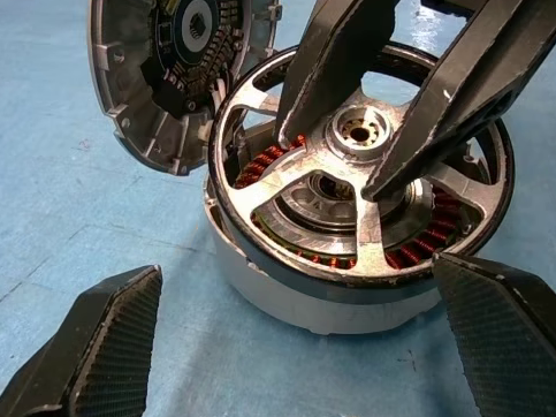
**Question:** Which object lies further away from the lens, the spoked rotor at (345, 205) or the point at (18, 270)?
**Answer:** The point at (18, 270) lies farther out.

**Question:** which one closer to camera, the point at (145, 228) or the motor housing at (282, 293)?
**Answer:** The closer one is the motor housing at (282, 293).

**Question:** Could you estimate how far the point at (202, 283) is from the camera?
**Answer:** It's 170 mm away.

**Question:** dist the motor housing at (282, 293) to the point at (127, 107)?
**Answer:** 67 mm

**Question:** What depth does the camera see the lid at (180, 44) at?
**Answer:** Somewhere near 135 mm.

